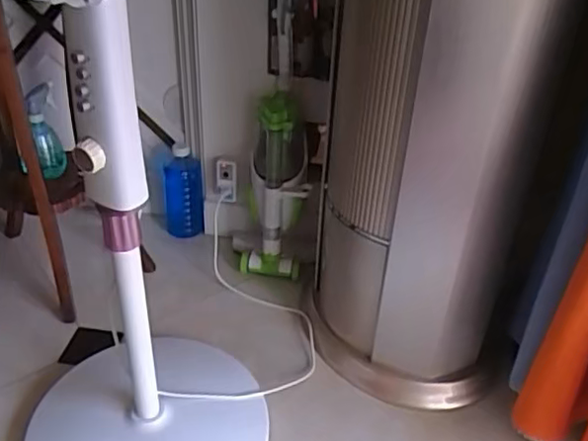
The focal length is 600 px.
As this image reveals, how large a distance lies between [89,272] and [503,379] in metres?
0.988

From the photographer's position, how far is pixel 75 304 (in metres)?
1.242

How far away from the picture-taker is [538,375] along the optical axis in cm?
87.0

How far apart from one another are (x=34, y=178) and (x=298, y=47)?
1.876 ft

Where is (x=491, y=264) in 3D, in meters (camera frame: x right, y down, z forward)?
(0.364, 0.081, 1.115)

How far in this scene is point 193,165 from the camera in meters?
1.323

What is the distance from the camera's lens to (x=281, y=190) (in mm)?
1227

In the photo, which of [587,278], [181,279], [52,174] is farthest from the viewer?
[181,279]

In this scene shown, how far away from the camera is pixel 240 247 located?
4.698ft

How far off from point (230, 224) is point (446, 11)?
0.786 m

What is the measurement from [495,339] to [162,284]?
0.741 meters

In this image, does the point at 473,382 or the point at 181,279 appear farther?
the point at 181,279

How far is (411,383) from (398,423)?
0.247 ft

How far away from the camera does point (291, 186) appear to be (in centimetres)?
124.5

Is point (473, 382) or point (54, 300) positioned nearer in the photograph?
point (473, 382)

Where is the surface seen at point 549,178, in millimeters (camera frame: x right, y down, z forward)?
(442, -72, 1046)

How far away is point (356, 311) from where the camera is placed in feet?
4.116

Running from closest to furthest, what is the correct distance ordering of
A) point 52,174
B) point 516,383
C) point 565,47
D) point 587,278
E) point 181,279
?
1. point 587,278
2. point 565,47
3. point 516,383
4. point 52,174
5. point 181,279

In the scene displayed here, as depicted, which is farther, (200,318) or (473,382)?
(200,318)

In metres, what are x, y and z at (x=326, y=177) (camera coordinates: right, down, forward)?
(0.060, -0.079, 1.114)

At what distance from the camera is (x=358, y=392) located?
3.620 ft

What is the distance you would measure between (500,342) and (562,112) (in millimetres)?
451

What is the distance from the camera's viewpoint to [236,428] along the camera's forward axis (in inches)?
39.41
